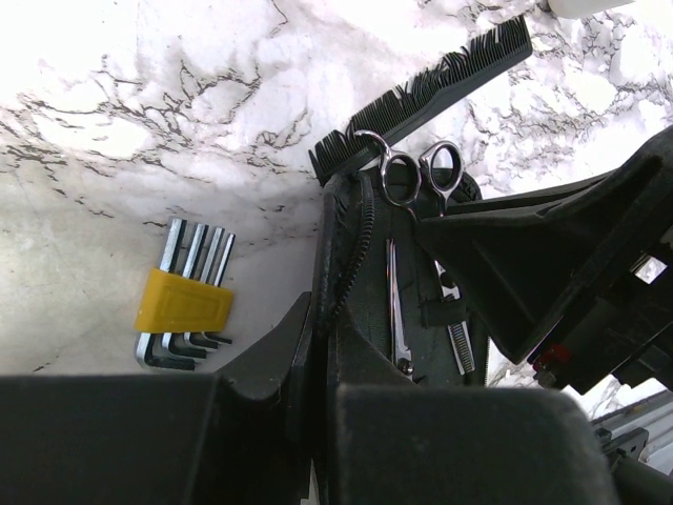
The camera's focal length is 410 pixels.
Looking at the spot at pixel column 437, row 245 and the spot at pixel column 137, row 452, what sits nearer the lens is the spot at pixel column 137, row 452.
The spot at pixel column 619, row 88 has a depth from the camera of 32.8 centimetres.
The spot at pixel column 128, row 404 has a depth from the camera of 3.3 centimetres.
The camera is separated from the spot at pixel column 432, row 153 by 21.6 centimetres.
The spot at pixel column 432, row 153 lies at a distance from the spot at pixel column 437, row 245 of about 5.1 centimetres.
